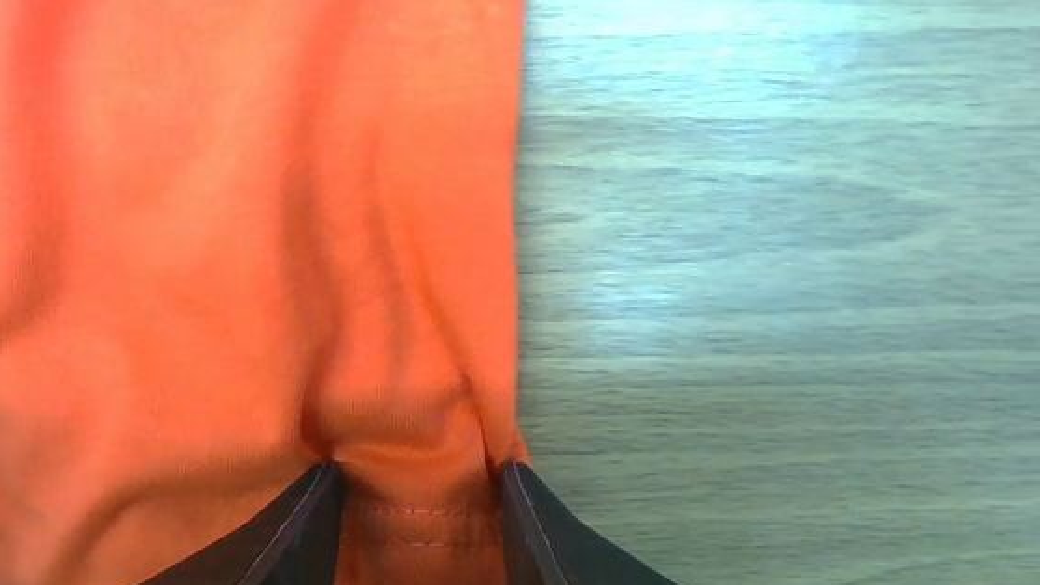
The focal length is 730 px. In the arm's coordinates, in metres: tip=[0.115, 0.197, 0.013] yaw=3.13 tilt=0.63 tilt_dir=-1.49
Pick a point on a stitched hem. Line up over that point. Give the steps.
Stitched hem: at (407, 515)
Going straight down, the gripper lands at: (419, 481)
Offset right in the picture ≈ -0.003 m
Offset up in the picture ≈ -0.009 m
Picture right, in the arm's axes = (cos(yaw), sin(yaw)) = (cos(3.13), sin(3.13)) = (-1.000, 0.012)
Picture up, in the arm's axes = (-sin(yaw), cos(yaw)) = (-0.012, -1.000)
Move = offset right · picture right + offset up · picture up = -0.003 · (-1.000, 0.012) + (-0.009) · (-0.012, -1.000) = (0.003, 0.009) m
Target = tip + move = (0.115, 0.197) + (0.003, 0.009) = (0.118, 0.206) m
Length of the move = √(0.003² + 0.009²) = 0.009 m
Lined up before the move (within 0.02 m)? 0.009 < 0.02, so yes
